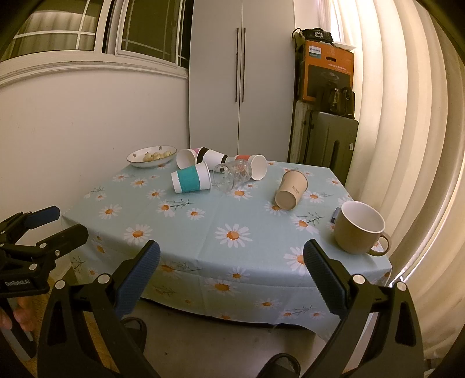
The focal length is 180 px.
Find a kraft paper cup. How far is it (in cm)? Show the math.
Position in the image: (294, 183)
Opposite edges: (279, 185), (302, 194)
Size in pixels = √((302 - 279)² + (194 - 185)²) = 25 px
True size ≈ 5.6 cm
Distance from the camera = focal length × true size / size in pixels = 180 × 5.6 / 25 = 40.3 cm
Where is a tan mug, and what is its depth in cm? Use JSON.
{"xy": [352, 239], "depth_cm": 24.2}
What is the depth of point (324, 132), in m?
1.035
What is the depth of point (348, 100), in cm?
92.1
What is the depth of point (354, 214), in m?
0.297
